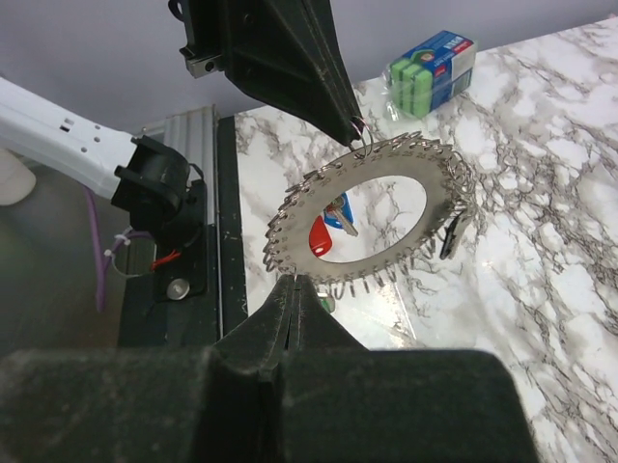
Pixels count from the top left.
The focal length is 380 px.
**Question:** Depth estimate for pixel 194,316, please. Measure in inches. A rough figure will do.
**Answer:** around 18 in

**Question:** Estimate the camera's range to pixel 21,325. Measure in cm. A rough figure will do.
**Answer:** around 50 cm

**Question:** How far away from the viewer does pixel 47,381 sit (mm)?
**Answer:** around 32 mm

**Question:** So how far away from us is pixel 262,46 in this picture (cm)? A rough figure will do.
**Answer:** around 20 cm

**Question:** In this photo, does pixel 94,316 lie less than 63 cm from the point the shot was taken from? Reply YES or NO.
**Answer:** YES

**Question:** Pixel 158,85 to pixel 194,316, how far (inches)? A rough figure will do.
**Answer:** around 17 in

